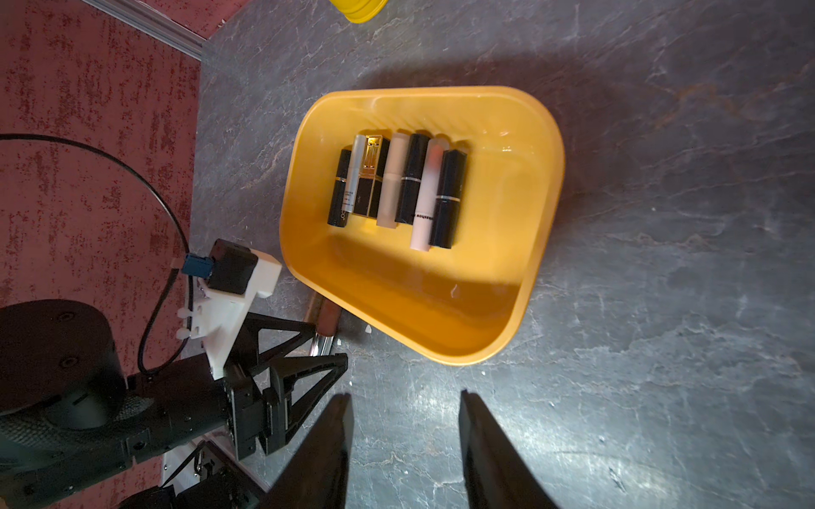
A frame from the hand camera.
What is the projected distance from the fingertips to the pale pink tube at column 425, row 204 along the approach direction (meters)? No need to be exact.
0.18 meters
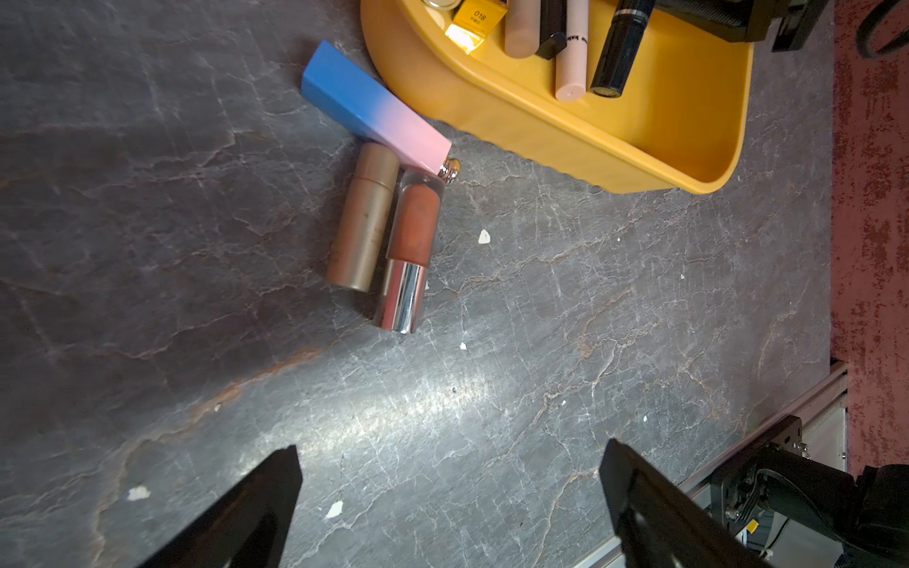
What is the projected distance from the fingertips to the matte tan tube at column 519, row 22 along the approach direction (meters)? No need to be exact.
0.16 meters
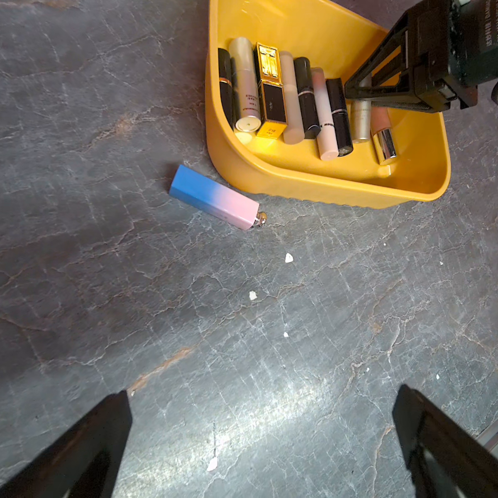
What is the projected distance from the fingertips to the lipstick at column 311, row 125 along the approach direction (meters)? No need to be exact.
0.23 meters
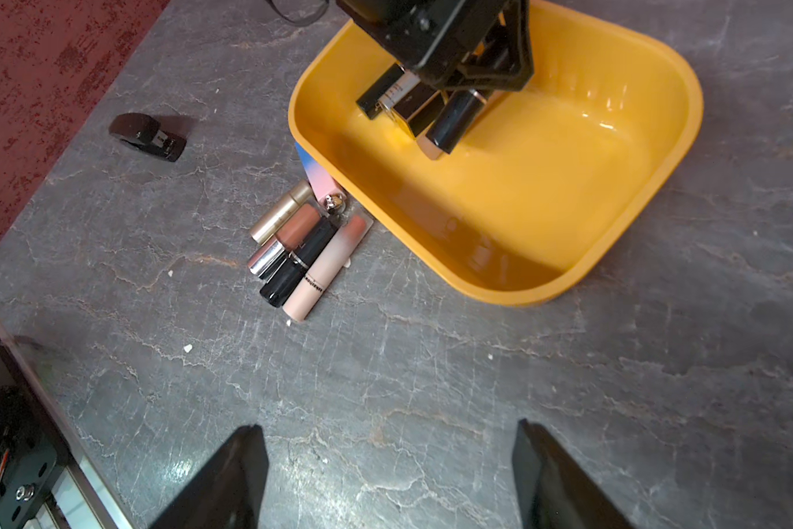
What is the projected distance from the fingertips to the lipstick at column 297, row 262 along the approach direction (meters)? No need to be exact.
0.20 meters
